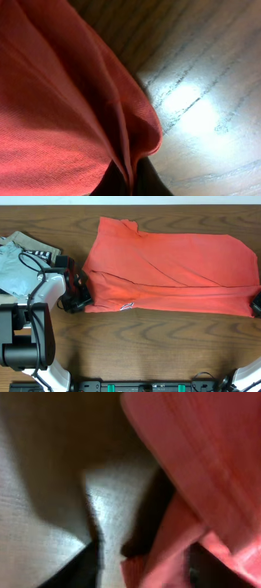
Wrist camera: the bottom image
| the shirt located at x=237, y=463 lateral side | right |
